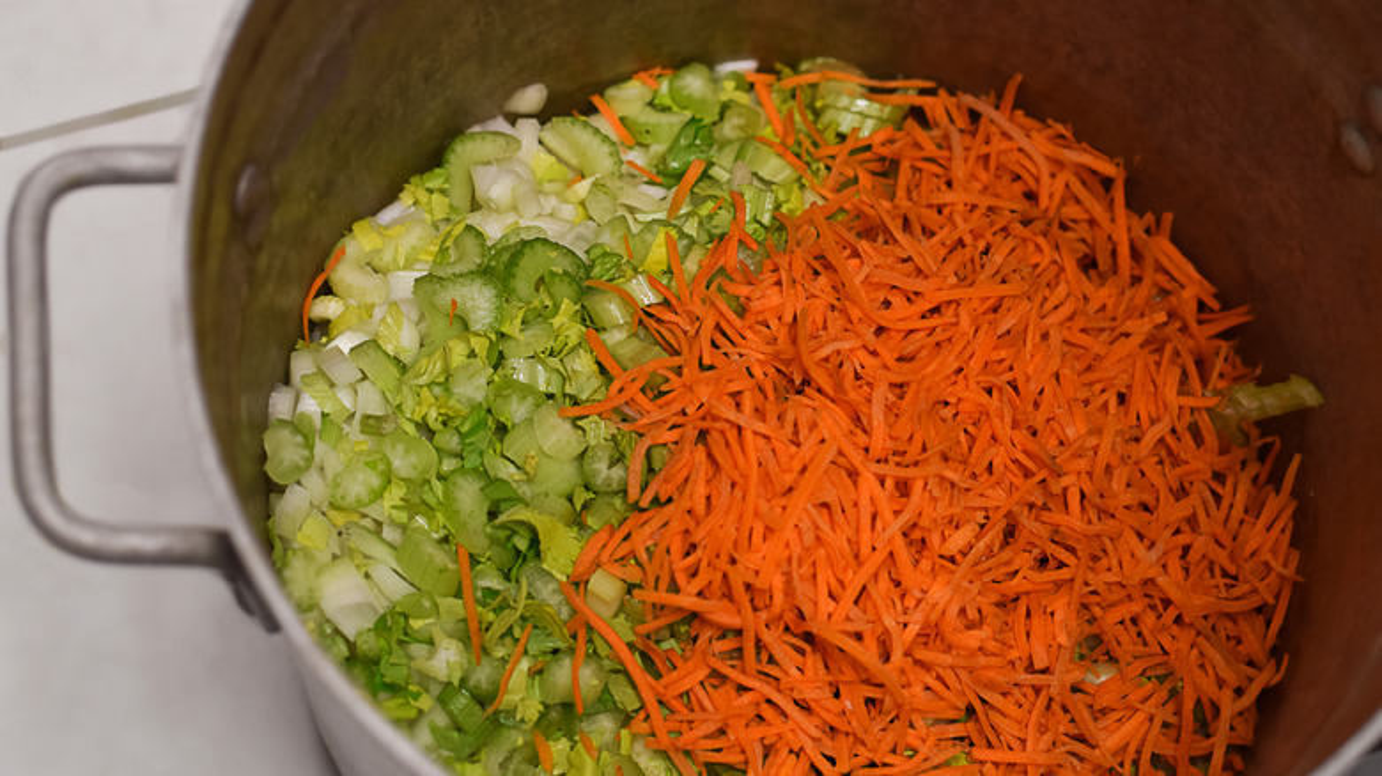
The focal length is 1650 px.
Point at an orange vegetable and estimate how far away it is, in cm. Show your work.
Pixel: (470, 603)
Edges: (459, 544), (479, 663)
Apparent size = √((479 - 459)² + (663 - 544)²) = 121 px
Physical size ≈ 3.4 cm
Depth = focal length × physical size / apparent size = 1650 × 3.4 / 121 = 46.4 cm
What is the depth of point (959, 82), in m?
0.57
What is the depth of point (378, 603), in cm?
47.9
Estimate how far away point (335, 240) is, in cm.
52.2
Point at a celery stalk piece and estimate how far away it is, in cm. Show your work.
Pixel: (1262, 403)
Edges: (1211, 419), (1317, 388)
Apparent size = √((1317 - 1211)² + (419 - 388)²) = 110 px
Physical size ≈ 3.5 cm
Depth = focal length × physical size / apparent size = 1650 × 3.5 / 110 = 52.5 cm
